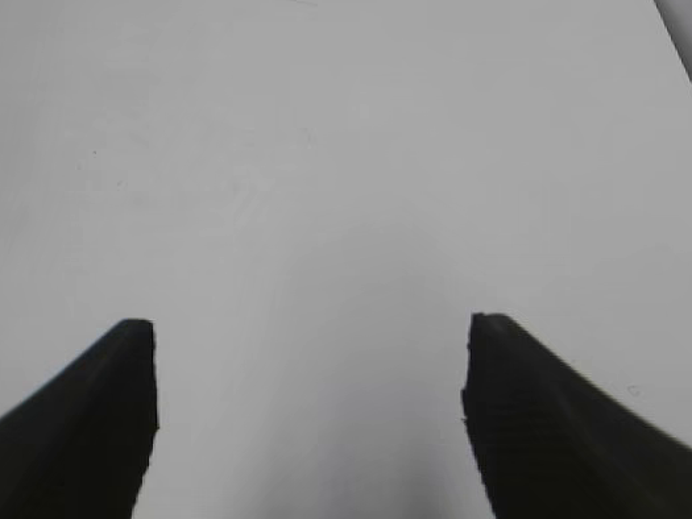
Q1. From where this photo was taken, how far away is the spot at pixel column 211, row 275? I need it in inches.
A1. 16.1 inches

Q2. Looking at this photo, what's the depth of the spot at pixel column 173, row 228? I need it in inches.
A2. 16.8 inches

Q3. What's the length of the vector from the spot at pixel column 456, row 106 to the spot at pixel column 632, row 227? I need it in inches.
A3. 6.3 inches

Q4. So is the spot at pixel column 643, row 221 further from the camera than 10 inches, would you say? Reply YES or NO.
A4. YES

